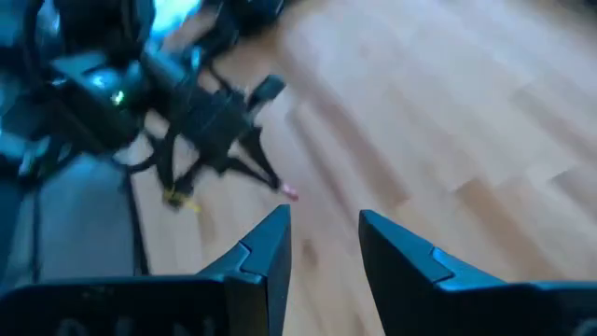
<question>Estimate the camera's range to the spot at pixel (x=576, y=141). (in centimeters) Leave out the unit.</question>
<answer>34.2</answer>
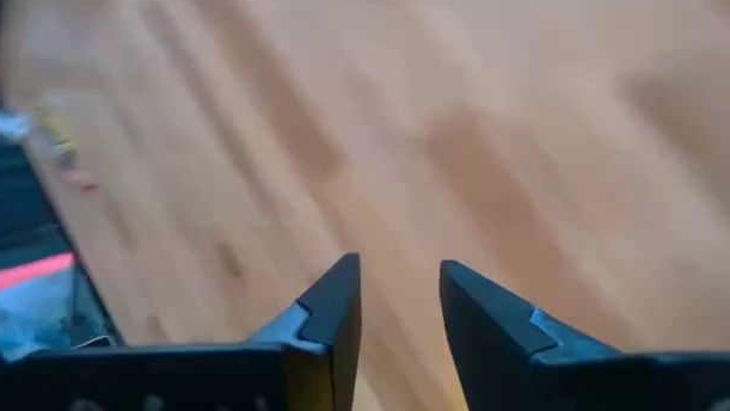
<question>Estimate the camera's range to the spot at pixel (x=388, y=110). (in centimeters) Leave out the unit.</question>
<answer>22.6</answer>
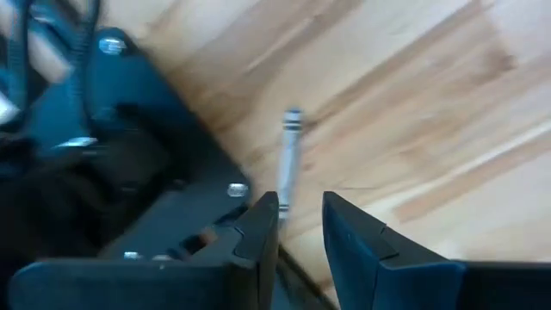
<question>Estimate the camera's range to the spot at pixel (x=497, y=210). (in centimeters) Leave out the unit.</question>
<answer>17.8</answer>
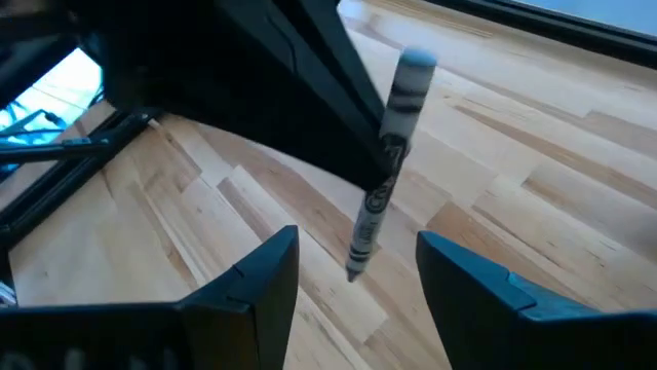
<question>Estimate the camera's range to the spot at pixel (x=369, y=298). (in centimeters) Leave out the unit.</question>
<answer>32.3</answer>
